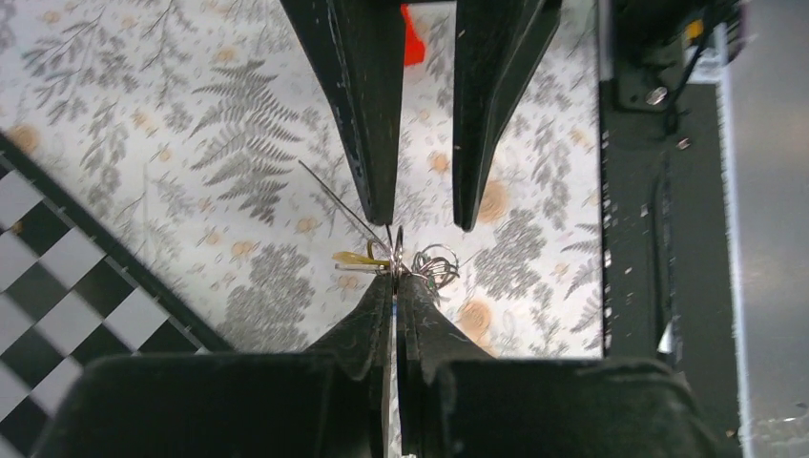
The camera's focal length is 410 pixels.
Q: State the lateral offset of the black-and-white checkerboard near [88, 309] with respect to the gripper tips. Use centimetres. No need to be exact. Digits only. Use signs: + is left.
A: 25
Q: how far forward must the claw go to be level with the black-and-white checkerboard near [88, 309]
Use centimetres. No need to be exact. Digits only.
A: 8
